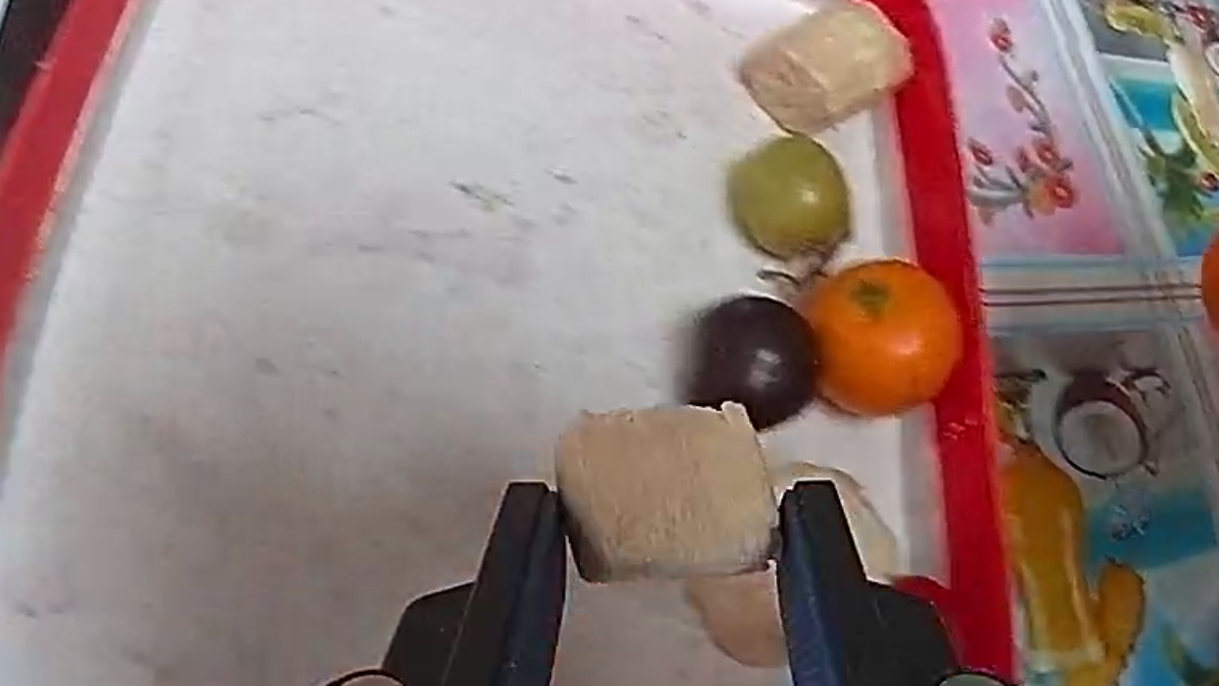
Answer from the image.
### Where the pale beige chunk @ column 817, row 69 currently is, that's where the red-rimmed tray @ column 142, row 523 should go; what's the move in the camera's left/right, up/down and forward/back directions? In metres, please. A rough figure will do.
right: 0.13 m; up: 0.10 m; forward: 0.08 m

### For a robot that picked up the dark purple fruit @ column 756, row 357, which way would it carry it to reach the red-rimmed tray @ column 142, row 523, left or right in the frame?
left

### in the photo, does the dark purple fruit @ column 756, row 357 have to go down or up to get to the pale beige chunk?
up

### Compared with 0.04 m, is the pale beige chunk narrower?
yes

